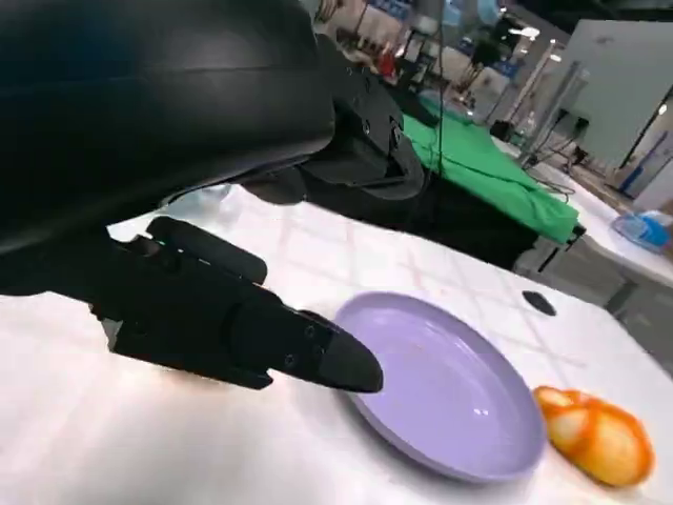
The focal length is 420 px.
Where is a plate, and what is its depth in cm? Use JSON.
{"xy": [452, 405], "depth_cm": 35.7}
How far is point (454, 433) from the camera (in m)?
0.329
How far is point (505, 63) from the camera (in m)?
6.520
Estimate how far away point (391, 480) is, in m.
0.273
